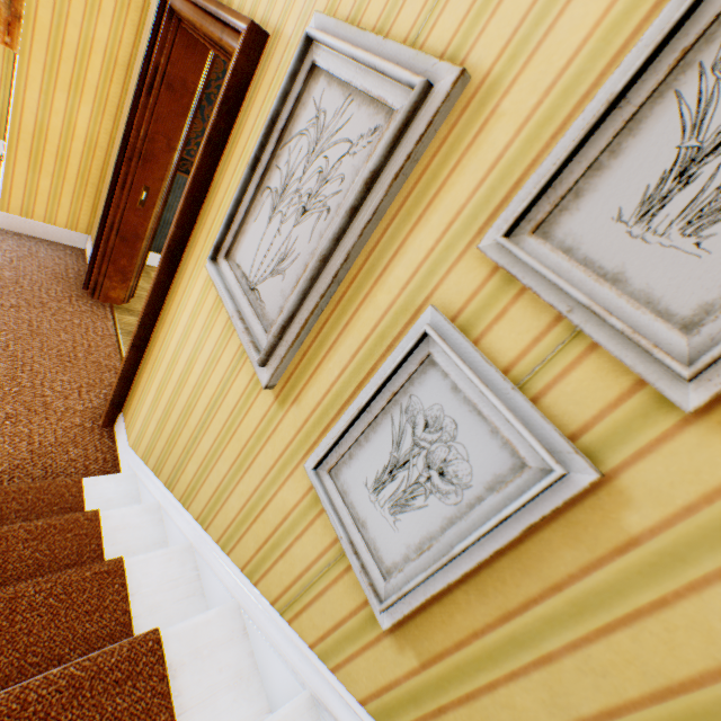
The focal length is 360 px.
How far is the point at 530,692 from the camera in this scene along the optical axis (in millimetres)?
625

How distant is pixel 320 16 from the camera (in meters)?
1.16

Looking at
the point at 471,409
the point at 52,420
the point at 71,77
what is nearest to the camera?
the point at 471,409

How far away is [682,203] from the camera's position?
0.53 metres

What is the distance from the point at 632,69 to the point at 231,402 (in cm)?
141

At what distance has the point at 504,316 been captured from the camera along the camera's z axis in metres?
0.71

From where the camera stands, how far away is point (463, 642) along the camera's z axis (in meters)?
0.71

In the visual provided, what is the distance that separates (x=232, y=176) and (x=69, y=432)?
6.35 feet

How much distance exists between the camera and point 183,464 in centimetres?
168

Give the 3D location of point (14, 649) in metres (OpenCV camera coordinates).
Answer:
(-1.00, 0.84, 1.04)

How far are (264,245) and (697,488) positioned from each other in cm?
130

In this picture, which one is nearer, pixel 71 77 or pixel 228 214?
pixel 228 214

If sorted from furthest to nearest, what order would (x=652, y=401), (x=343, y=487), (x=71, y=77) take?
(x=71, y=77) > (x=343, y=487) > (x=652, y=401)

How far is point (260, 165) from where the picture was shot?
4.41 feet

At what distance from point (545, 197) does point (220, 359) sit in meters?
1.30

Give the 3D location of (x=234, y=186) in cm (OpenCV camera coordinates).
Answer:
(-54, -75, 156)

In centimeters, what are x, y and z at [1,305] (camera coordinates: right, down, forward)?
(-268, -41, 269)

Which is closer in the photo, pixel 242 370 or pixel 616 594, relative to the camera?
pixel 616 594

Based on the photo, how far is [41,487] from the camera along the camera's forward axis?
177cm

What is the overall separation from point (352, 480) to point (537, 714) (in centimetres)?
54

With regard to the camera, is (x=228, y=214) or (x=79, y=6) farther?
(x=79, y=6)

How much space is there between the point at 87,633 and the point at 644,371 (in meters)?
1.67

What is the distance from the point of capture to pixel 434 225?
84cm
